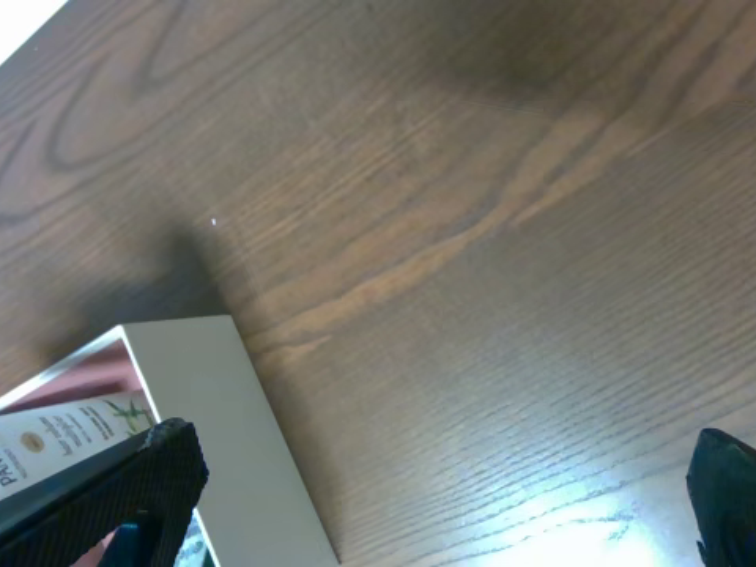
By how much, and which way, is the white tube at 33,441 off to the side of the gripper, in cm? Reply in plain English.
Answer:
Lining my fingers up with the white tube at 33,441 takes a sideways move of 19.6 centimeters left.
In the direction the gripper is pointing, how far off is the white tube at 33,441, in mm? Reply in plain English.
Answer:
The along-axis distance from the fingertips to the white tube at 33,441 works out to 117 millimeters.
